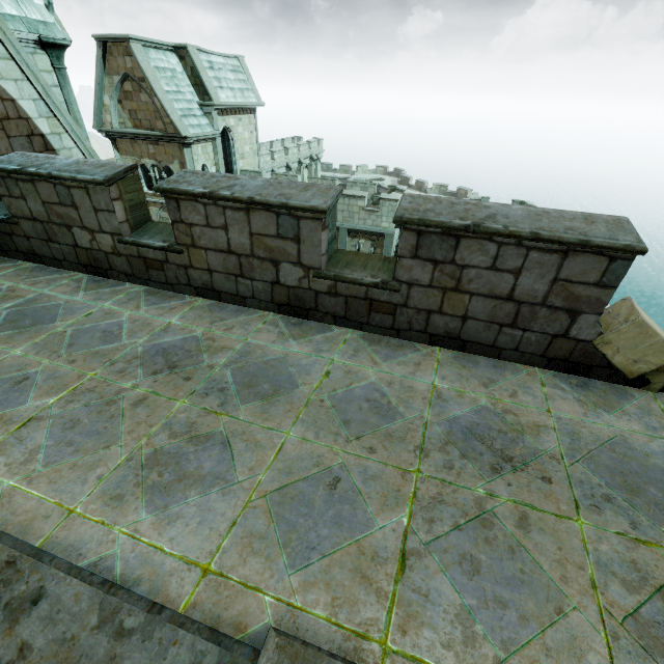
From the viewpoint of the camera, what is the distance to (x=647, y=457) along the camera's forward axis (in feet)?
10.3

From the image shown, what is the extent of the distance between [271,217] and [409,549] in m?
3.72

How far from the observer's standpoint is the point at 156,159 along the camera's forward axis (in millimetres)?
21531

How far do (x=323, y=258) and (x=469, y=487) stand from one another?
297cm

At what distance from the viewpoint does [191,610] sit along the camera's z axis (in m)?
2.09

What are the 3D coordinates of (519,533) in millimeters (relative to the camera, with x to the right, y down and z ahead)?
(1431, 1542, 2537)

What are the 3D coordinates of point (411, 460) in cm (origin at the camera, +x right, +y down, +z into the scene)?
(72, 117, 302)

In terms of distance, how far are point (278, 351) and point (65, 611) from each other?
2.81 m

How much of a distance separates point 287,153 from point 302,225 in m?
34.2

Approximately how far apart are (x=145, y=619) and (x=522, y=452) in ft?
10.4

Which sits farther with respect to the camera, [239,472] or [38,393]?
[38,393]

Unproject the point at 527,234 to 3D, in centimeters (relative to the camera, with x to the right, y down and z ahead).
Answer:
(198, -98, 335)

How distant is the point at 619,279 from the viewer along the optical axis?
3.38 metres

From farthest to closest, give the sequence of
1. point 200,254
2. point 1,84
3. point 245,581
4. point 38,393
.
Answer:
point 1,84
point 200,254
point 38,393
point 245,581

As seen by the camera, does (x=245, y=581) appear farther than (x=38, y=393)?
No

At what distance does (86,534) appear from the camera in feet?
7.95

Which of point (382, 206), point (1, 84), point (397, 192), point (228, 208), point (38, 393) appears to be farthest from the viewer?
point (397, 192)

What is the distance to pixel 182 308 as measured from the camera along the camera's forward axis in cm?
498

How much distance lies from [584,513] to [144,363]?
15.0 ft

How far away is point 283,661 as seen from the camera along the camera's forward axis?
72.6 inches

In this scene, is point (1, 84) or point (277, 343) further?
point (1, 84)

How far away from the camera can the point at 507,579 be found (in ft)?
7.52

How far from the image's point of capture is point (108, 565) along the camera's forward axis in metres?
2.27
